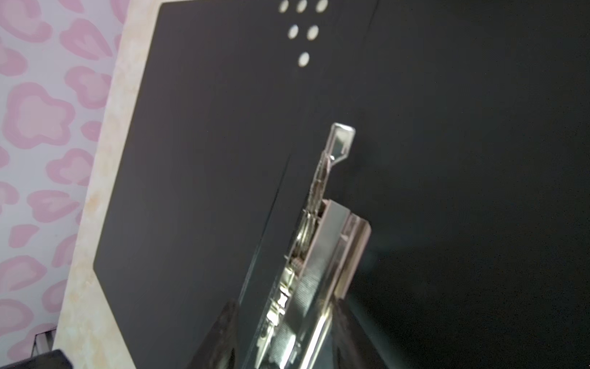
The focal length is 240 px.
Depth check: which is nearer the camera, the surface at [67, 97] or the surface at [481, 151]? Answer in JSON.

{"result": "surface at [481, 151]"}

Which one is more distant from the lens: the surface at [517, 217] or the surface at [403, 177]? Answer in JSON.

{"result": "surface at [403, 177]"}

The surface at [77, 251] — depth? Use centimeters. Roughly is fine. Answer in JSON.

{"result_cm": 34}

Given 20 cm, is the surface at [342, 11] nearer the camera than that? Answer in JSON.

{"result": true}

How far does the camera sit from the surface at [35, 108]? Use centimeters. Roughly is fine. Answer in JSON.

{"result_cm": 33}

